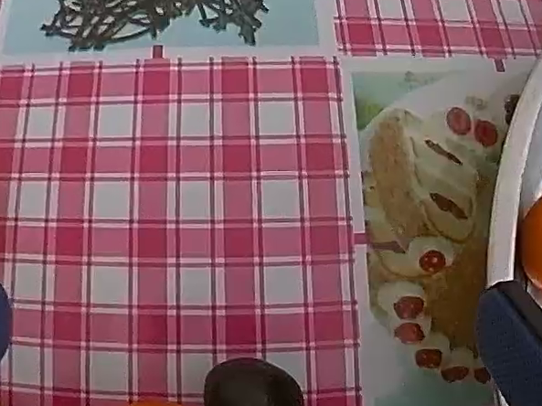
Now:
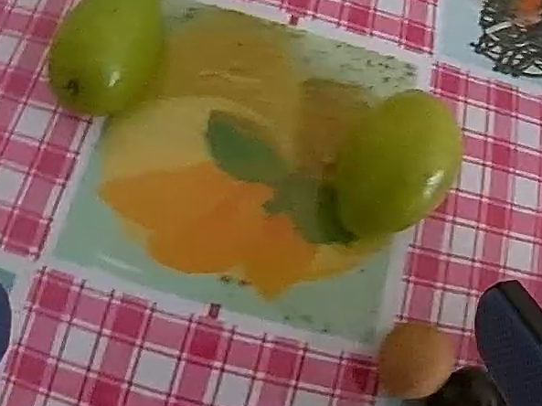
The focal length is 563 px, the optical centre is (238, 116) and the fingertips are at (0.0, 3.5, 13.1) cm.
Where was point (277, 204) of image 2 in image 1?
out of view
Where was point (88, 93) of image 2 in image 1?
out of view
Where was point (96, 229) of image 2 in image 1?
out of view
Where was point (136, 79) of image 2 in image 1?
out of view
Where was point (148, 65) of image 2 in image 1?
out of view
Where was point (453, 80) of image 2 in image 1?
[15, 83]
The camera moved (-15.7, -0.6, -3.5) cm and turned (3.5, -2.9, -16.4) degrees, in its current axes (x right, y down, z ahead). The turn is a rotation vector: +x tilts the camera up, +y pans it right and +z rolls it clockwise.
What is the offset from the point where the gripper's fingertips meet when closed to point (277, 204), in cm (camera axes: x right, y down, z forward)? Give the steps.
In image 1: out of view, so can't triangulate
Depth ≈ 20.0 cm
Right of the camera = (x - centre x) × depth / focal length = (277 - 238) × 20.0 / 563 = 1.4 cm
Down from the camera = (y - centre y) × depth / focal length = (204 - 116) × 20.0 / 563 = 3.1 cm
Offset = (right, down, depth) - fingertips = (1.4, 3.1, 20.0) - (0.0, 3.5, 13.1) = (1.4, -0.4, 6.9) cm
Would the fingertips close on that exact spot? no
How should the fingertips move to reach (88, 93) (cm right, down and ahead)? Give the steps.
In image 1: out of view, so can't triangulate
Depth ≈ 18.5 cm
Right of the camera ≈ -5.1 cm
Down from the camera ≈ -0.8 cm
Offset = (right, down, depth) - fingertips = (-5.1, -0.8, 18.5) - (0.0, 3.5, 13.1) = (-5.1, -4.3, 5.4) cm
Would the fingertips close on that exact spot? no
